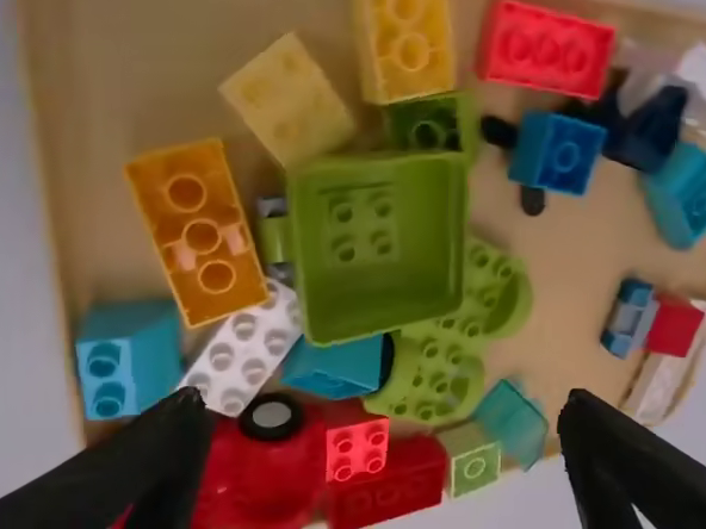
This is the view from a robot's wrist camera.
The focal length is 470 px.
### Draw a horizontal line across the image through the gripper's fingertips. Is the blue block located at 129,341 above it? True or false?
True.

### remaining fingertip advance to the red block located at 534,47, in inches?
6 in.

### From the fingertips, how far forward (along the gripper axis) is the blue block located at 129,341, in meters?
0.06 m.

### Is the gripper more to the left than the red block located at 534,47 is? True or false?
True.

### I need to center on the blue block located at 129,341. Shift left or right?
Left.

